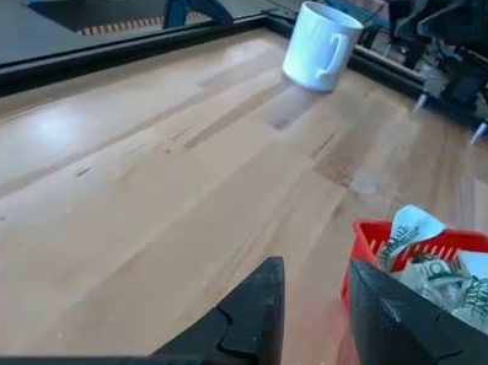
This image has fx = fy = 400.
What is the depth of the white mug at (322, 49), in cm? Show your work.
Physical span ≈ 8.2 cm
Endpoints: (292, 36), (347, 60)
Apparent span = √((347 − 292)² + (60 − 36)²) = 60 px
Depth = focal length × physical span ÷ apparent span = 400 × 8.2 ÷ 60 = 54.7 cm
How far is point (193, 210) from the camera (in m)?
0.290
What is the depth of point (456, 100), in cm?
66.3
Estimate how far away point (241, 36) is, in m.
0.635
